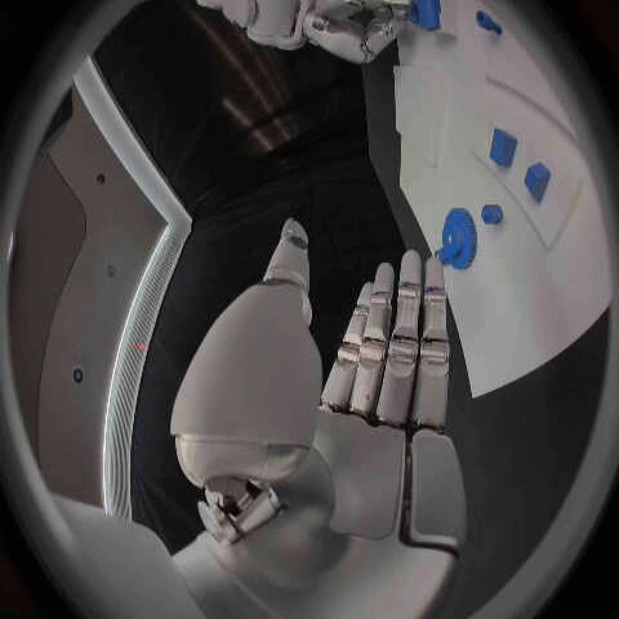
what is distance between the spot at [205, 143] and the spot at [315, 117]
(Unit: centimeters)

~90.1 centimeters

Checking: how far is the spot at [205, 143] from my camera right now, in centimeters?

Estimated at 102.3 centimeters.

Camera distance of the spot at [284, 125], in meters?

Maybe 0.982 meters.

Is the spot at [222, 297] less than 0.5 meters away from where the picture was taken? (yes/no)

No

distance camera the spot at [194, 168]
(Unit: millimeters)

It's 1178 millimeters away.

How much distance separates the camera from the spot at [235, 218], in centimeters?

130.5 centimeters, roughly.

